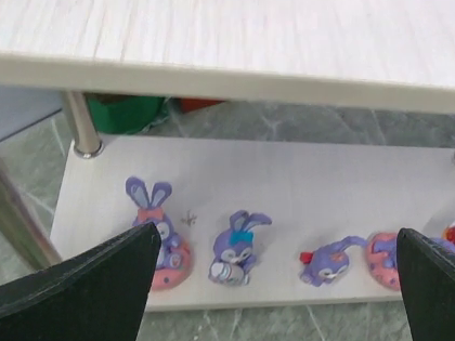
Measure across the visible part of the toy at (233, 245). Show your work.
Real size ≈ 3.8 cm
Edge pixels: (216, 239), (254, 253)
Size in pixels = √((254 - 216)² + (253 - 239)²) = 40 px
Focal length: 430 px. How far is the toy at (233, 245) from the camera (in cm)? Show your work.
Distance from the camera = focal length × real size / size in pixels = 430 × 3.8 / 40 = 40.9 cm
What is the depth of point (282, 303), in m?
0.417
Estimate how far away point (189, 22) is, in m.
0.178
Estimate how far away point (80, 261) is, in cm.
10.6
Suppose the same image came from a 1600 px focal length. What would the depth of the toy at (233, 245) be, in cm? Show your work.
Distance from the camera = focal length × real size / size in pixels = 1600 × 3.8 / 40 = 152.0 cm
